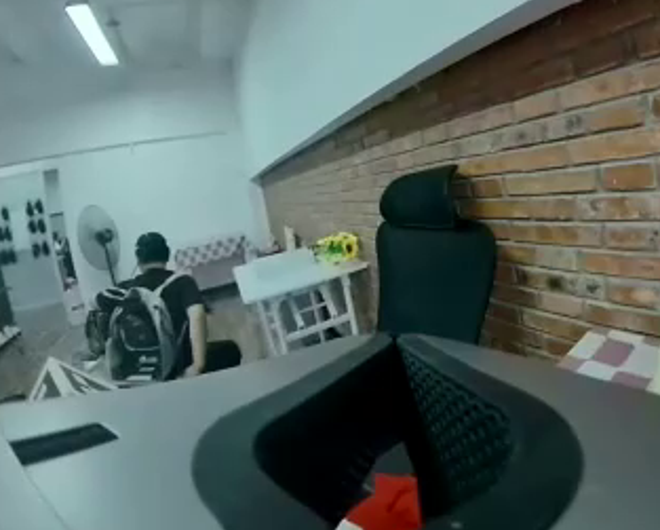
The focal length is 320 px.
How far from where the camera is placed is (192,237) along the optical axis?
151.33 inches

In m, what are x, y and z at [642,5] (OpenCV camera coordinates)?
(0.501, -0.399, 0.245)

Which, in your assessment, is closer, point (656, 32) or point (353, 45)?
point (656, 32)

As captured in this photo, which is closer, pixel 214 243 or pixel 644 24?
pixel 644 24

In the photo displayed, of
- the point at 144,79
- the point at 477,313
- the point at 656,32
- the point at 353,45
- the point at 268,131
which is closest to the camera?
the point at 656,32

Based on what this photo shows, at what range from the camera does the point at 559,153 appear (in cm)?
51.6

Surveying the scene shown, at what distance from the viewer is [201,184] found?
3.790 m

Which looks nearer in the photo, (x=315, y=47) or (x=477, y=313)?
(x=477, y=313)

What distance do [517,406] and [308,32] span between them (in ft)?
5.241

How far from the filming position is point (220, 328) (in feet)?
11.002

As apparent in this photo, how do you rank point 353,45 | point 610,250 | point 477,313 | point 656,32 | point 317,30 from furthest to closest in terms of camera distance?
point 317,30, point 353,45, point 477,313, point 610,250, point 656,32

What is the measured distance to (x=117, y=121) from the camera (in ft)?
11.209

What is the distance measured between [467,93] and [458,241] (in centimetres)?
39.5

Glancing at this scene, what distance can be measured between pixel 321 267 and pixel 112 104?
12.157 ft

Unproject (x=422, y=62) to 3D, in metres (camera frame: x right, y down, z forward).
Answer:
(0.208, -0.477, 0.630)

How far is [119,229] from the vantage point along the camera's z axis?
3629mm

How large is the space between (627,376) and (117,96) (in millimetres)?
4856

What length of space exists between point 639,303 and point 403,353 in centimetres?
66.0

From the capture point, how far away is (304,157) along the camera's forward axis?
2.128m

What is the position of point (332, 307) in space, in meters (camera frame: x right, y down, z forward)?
(0.009, 0.210, 1.637)

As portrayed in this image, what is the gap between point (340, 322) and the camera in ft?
5.227

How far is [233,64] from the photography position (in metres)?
3.632

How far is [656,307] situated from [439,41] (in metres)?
0.723
